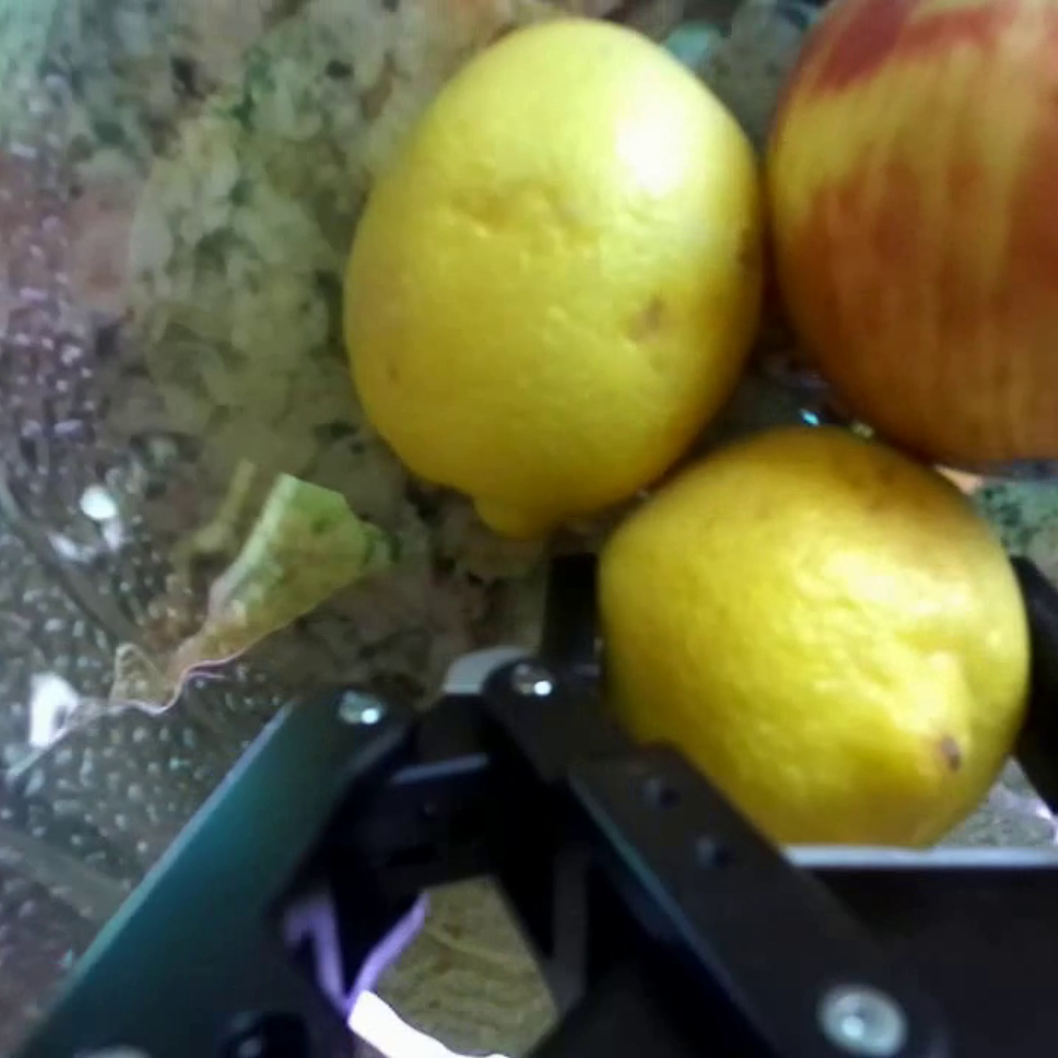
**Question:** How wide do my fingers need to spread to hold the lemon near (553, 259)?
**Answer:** I'd put it at 5.3cm.

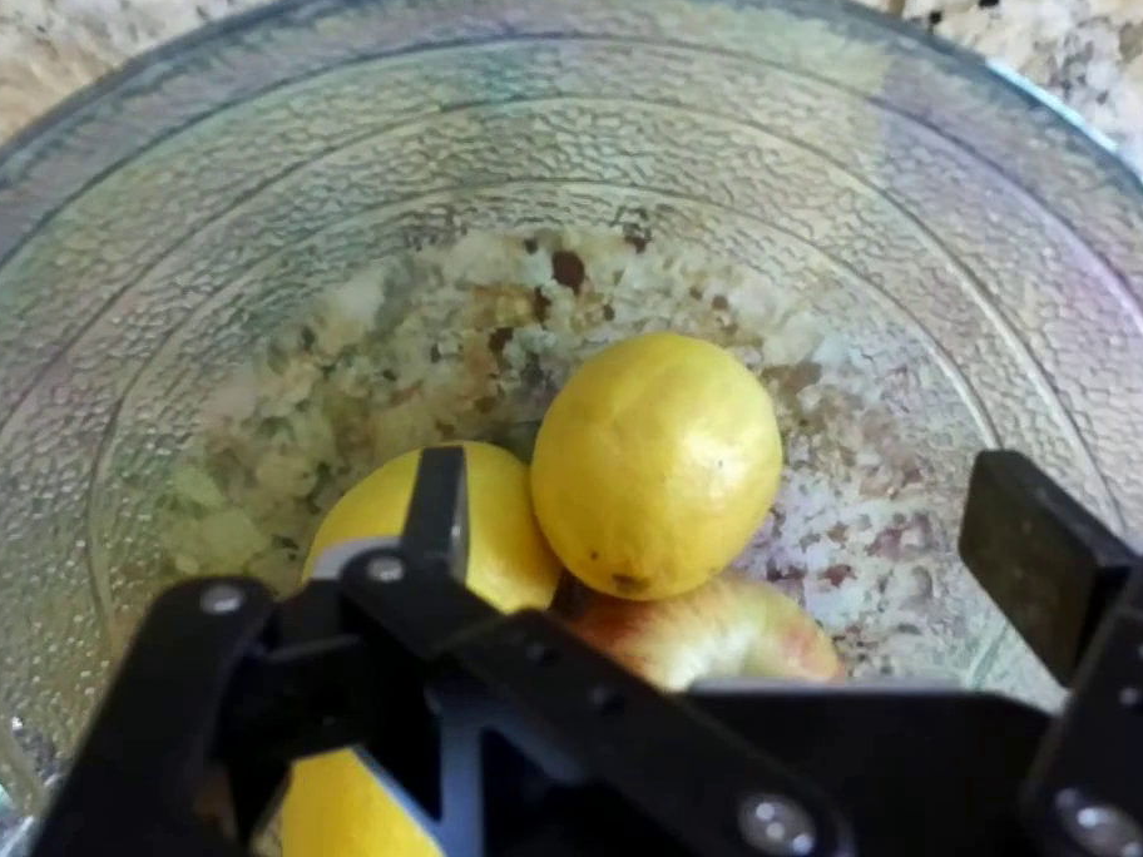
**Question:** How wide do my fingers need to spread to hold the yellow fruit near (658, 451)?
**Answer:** I'd put it at 5.3cm.

